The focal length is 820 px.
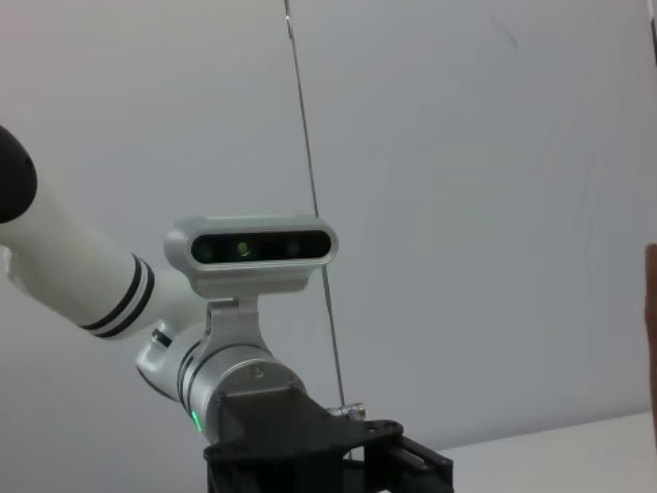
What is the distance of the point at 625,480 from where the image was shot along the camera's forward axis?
735mm

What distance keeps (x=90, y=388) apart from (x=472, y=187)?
0.444 meters

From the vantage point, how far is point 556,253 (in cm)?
88.3

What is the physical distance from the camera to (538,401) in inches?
34.91

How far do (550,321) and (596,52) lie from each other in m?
0.296

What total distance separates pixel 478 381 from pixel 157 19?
501mm

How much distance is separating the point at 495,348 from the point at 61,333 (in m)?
0.448

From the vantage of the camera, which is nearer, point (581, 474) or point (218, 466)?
point (218, 466)

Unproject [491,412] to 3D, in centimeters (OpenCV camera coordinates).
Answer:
(17.5, 17.9, 88.2)

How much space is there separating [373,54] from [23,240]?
48.9 cm

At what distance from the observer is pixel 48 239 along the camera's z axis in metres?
0.467

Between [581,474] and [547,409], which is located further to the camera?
[547,409]

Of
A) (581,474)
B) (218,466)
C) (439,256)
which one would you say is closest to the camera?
(218,466)

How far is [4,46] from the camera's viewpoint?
2.655 feet

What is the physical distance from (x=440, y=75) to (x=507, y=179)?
0.433ft

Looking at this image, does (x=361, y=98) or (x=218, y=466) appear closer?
(x=218, y=466)

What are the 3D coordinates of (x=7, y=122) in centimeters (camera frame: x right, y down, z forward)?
(-31.1, -12.1, 81.2)

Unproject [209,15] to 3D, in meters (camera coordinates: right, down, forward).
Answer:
(-0.120, -0.233, 0.831)

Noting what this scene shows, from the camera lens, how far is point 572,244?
0.884m

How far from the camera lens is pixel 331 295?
2.815 feet

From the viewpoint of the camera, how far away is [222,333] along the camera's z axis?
459mm

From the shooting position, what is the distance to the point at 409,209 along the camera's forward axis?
2.830 ft

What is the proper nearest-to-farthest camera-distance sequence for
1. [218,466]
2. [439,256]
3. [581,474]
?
1. [218,466]
2. [581,474]
3. [439,256]
